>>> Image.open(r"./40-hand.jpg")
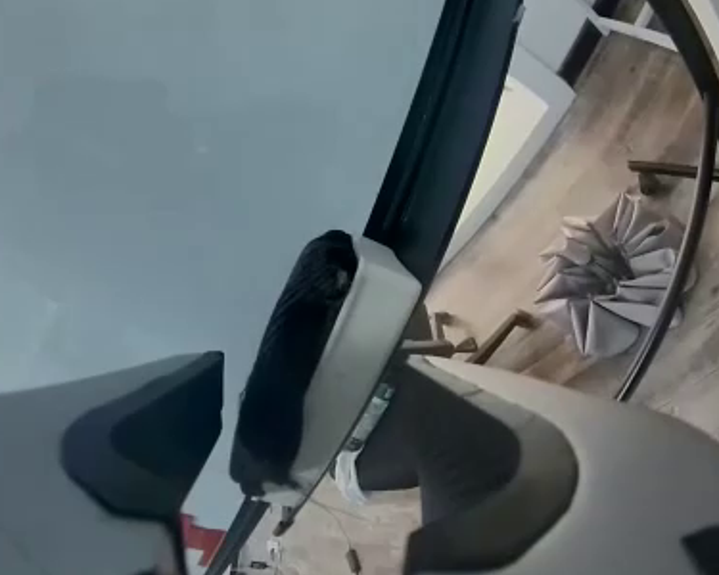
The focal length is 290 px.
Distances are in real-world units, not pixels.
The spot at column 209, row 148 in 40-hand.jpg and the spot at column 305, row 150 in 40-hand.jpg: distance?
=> 4.3 cm
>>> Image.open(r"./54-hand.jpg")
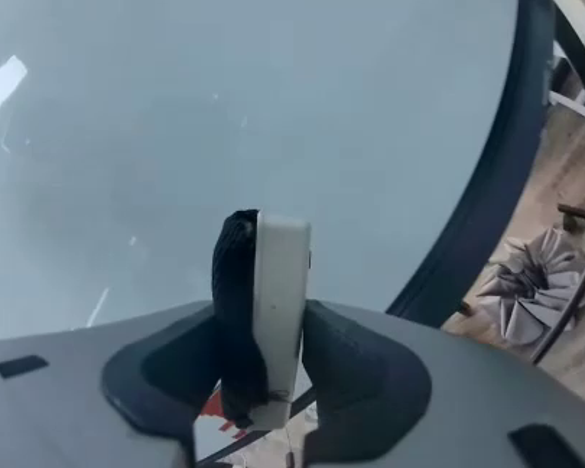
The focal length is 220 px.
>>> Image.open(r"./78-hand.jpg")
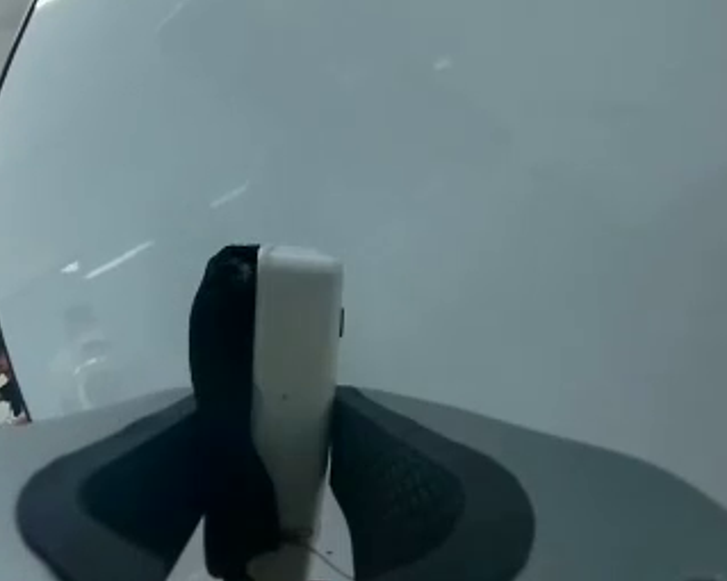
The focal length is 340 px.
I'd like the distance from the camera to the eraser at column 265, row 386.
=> 8.9 cm
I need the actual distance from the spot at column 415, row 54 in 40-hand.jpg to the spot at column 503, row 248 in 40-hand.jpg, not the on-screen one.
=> 109.4 cm
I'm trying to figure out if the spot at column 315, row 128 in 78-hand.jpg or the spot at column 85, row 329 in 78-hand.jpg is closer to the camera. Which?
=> the spot at column 315, row 128 in 78-hand.jpg
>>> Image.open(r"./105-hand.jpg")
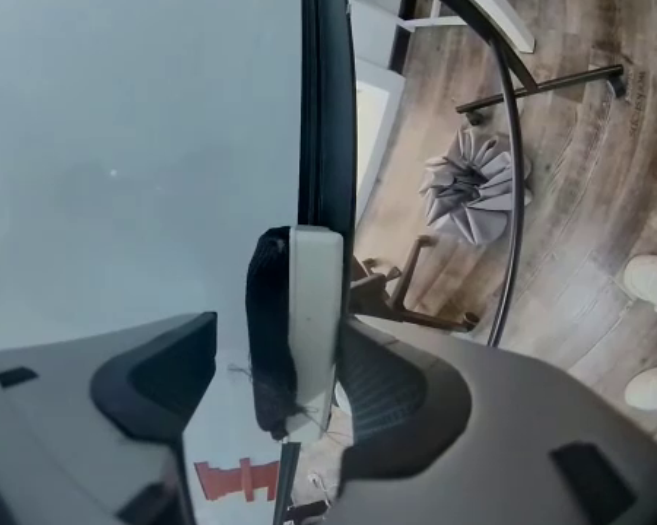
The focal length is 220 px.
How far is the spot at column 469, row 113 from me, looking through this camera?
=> 66.8 cm
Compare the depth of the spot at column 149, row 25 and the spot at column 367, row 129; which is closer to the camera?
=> the spot at column 149, row 25
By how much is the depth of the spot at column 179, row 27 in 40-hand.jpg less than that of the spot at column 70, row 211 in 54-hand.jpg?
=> 11.0 cm
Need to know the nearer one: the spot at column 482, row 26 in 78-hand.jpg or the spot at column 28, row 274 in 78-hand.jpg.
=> the spot at column 482, row 26 in 78-hand.jpg
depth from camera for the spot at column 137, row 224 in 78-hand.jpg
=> 24.1 cm
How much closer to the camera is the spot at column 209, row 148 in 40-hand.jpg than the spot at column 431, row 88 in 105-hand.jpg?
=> 72.3 cm
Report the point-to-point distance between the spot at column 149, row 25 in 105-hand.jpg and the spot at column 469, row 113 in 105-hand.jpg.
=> 97.4 cm
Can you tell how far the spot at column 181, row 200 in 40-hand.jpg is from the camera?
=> 10.9 cm
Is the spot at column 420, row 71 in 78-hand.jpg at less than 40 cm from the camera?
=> yep
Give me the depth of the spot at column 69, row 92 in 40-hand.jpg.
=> 7.2 cm
